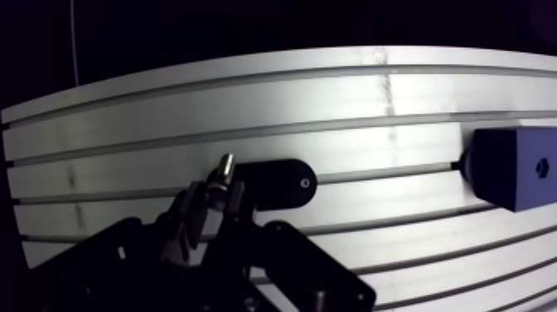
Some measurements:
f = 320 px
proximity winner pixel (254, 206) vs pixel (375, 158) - Pixel (254, 206).
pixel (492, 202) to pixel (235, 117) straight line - 26.6 cm.
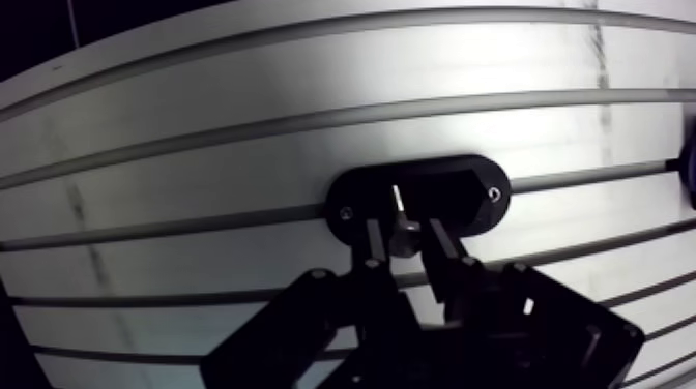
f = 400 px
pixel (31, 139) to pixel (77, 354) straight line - 18.0 cm.
